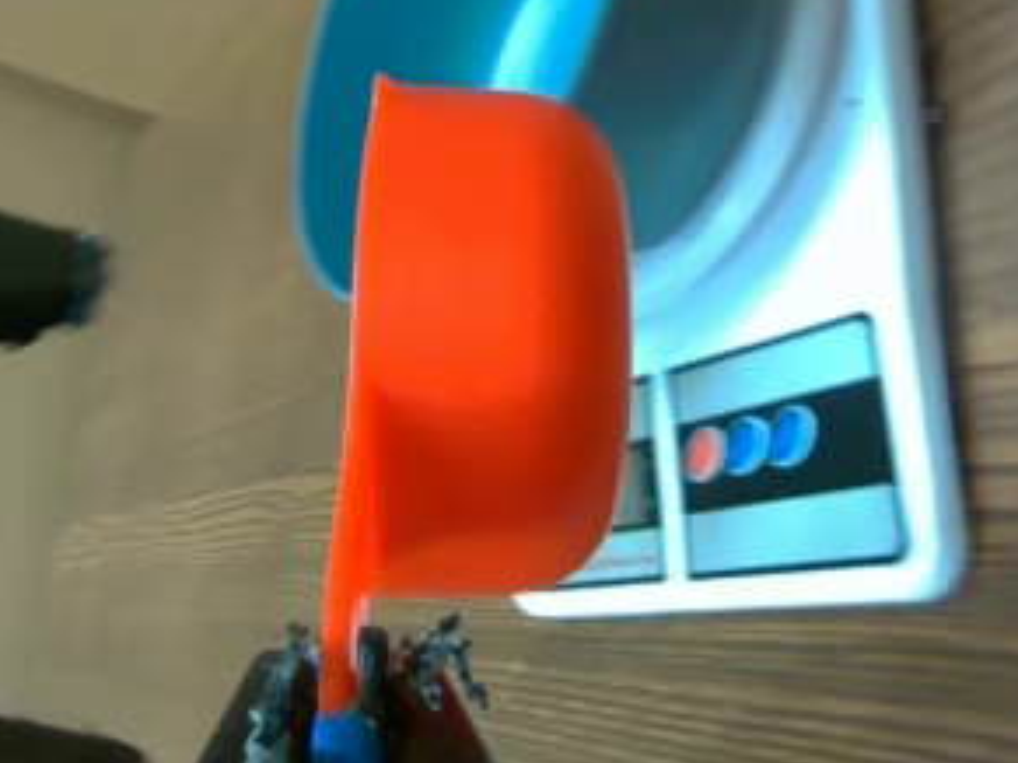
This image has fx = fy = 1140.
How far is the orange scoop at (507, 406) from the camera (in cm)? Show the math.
Physical size ≈ 2.7 cm
Endpoints: (353, 393), (624, 417)
Size in pixels = √((624 - 353)² + (417 - 393)²) = 272 px
Distance from the camera = focal length × physical size / size in pixels = 1140 × 2.7 / 272 = 11.3 cm
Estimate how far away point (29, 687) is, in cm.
90.8
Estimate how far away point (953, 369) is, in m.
0.256
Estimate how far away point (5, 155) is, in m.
0.981
